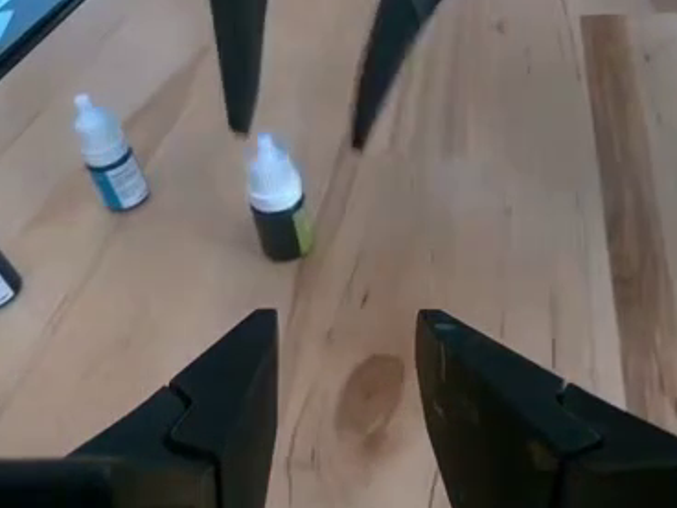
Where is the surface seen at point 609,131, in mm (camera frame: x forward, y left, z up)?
(236, -104, 48)

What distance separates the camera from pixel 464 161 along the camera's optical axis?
0.770 feet

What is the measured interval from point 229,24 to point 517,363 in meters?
0.121

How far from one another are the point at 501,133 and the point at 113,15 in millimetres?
274

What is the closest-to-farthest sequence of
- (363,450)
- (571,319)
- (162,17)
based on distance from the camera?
(363,450)
(571,319)
(162,17)

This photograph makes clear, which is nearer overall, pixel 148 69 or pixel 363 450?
pixel 363 450

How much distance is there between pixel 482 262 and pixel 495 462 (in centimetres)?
12.8

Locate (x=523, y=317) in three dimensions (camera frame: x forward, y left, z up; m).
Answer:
(0.182, -0.054, -0.019)

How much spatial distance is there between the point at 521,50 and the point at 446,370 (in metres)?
0.235

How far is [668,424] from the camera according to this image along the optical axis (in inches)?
6.14

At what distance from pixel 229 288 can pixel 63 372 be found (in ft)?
0.195

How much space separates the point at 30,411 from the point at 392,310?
4.57 inches

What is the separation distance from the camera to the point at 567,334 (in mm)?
177

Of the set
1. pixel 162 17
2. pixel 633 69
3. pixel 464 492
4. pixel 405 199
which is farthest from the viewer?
pixel 162 17

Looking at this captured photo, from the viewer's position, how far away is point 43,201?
24.9cm

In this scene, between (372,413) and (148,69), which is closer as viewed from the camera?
(372,413)

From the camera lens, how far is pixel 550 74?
0.879 feet

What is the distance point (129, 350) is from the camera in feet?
0.622

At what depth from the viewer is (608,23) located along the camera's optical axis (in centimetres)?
29.1

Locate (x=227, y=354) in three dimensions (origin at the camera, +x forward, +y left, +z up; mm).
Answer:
(85, 16, -14)

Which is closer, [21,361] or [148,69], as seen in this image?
[21,361]

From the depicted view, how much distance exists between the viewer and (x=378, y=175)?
235mm

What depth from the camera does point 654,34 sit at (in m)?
0.279
